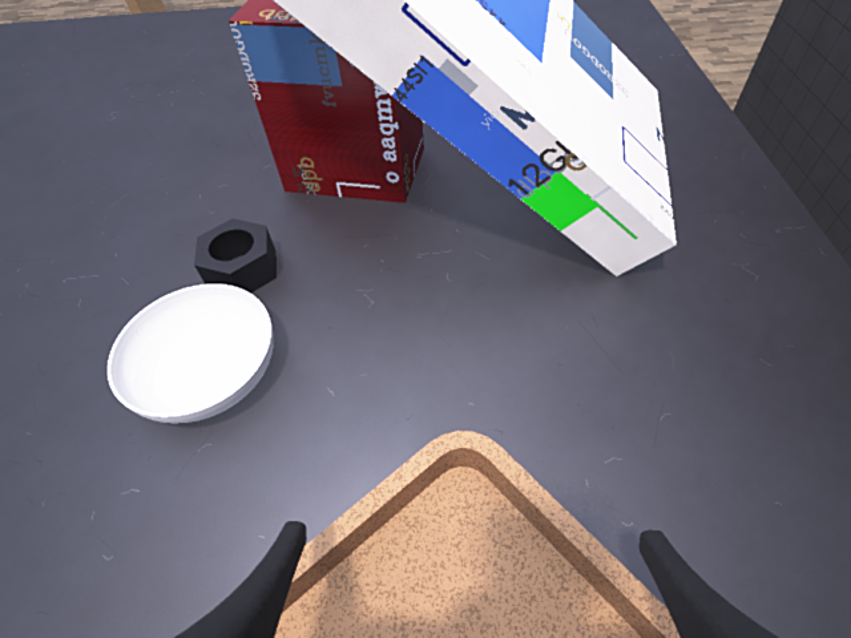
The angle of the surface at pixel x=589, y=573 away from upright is 1 deg.
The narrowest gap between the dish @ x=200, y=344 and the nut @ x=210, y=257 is 0.8 centimeters.
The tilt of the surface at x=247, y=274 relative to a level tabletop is 90 deg.
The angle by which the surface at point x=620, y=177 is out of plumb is 50 deg.
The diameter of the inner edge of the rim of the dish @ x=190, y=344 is 7.3 centimeters.
